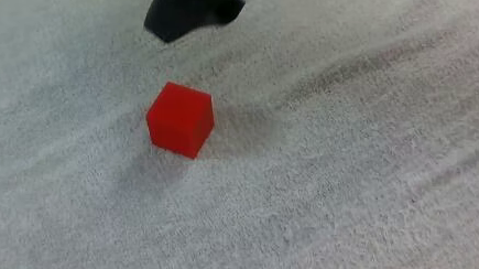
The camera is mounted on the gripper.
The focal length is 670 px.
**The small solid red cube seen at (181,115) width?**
5.1 cm

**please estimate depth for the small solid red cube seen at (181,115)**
50.0 cm

